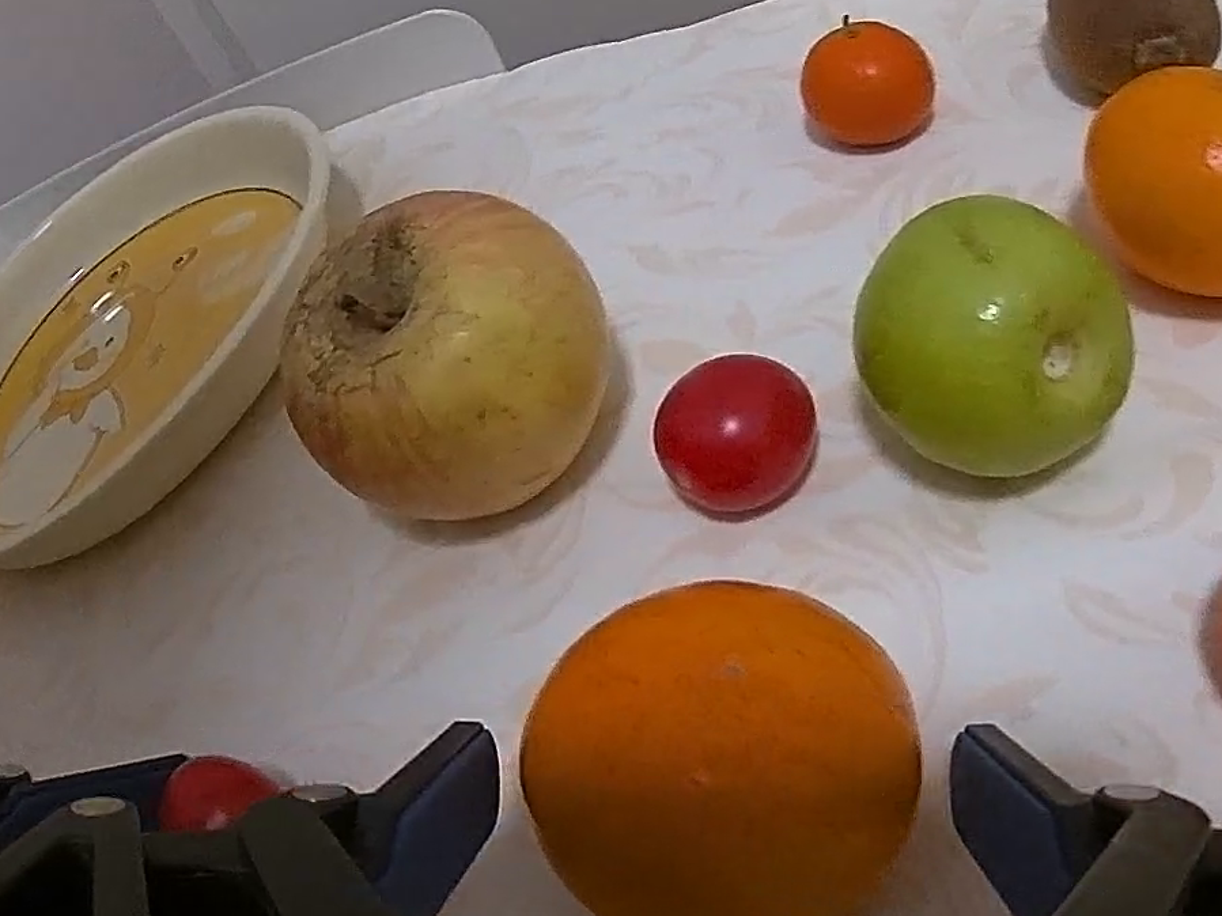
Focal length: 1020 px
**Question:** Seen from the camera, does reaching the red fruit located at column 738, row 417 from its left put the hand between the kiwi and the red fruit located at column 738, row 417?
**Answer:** No

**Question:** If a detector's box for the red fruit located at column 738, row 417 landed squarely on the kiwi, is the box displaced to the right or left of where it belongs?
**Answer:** Right

